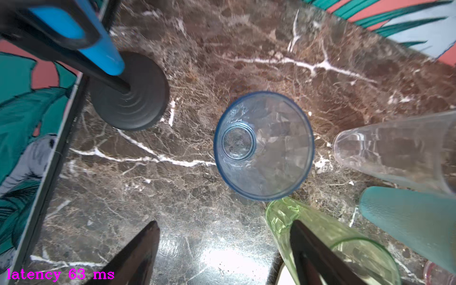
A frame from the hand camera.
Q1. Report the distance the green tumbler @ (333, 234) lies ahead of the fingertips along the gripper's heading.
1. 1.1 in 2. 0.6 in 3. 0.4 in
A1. 1

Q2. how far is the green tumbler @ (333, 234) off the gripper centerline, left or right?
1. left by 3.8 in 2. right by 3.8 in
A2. 2

